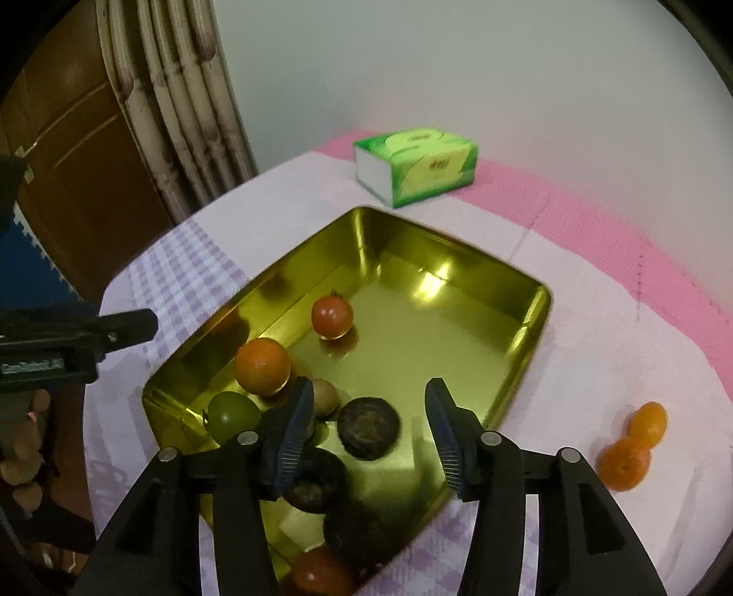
Is the spot at (x=160, y=228) less than 67 centimetres away from where the picture was taken?
Answer: Nope.
Which has more distance from the camera: the spot at (x=291, y=444) or the spot at (x=335, y=313)?
Answer: The spot at (x=335, y=313).
From this vantage point, how far off is the spot at (x=388, y=427)?
Answer: 14 centimetres.
Measured from the camera, is the spot at (x=306, y=495) farther than the spot at (x=501, y=365)?
Answer: Nope.
What's the camera's distance to the spot at (x=340, y=306)?
Answer: 19 centimetres.
How far would I have to move to get from the spot at (x=160, y=228) to the spot at (x=340, y=306) in a straight line?
Answer: 110 centimetres.
Determine the distance from the spot at (x=306, y=495) to the spot at (x=291, y=444).
Answer: 7 centimetres.
